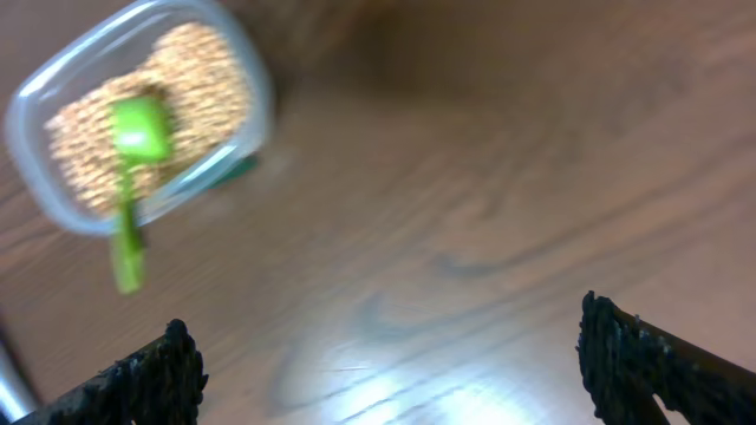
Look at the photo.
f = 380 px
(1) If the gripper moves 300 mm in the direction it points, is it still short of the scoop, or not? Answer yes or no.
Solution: no
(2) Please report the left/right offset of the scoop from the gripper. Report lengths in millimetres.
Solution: 153 mm left
